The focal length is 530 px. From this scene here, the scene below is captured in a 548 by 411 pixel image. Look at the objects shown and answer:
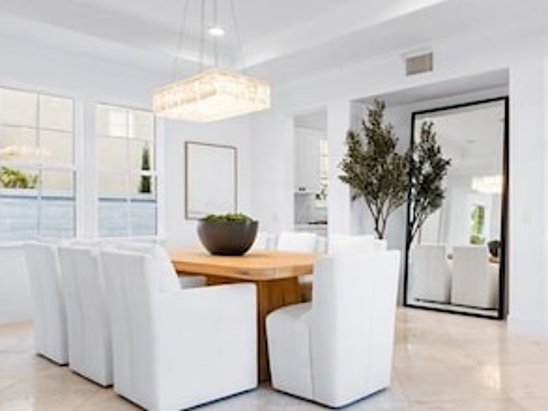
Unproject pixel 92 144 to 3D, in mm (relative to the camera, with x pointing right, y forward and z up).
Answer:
(-1843, 6123, 639)

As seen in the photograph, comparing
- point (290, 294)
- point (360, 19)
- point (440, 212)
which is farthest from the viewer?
point (440, 212)

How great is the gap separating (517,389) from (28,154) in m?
4.99

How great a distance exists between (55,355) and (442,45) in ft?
13.3

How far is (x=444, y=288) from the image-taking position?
17.6ft

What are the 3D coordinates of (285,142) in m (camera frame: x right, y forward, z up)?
(0.19, 6.81, 0.78)

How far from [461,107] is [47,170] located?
4.31 m

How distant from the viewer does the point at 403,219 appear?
6061 millimetres

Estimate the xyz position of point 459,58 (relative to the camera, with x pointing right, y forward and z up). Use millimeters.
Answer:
(1726, 4725, 1360)

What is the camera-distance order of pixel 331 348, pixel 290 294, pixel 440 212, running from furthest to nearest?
pixel 440 212 → pixel 290 294 → pixel 331 348

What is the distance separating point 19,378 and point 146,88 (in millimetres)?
3689

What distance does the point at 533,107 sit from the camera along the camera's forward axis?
13.7 ft

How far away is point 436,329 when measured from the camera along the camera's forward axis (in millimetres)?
4536

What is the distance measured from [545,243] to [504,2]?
1.95 meters

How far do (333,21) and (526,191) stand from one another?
2324 mm

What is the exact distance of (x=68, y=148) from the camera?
604 cm

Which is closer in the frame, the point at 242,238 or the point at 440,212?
the point at 242,238

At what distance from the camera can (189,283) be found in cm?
398

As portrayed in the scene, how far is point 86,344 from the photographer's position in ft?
11.6

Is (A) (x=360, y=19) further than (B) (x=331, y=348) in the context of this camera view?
Yes

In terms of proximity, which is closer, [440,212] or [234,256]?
[234,256]

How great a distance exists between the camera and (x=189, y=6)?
4921 millimetres

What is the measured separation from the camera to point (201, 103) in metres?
4.02
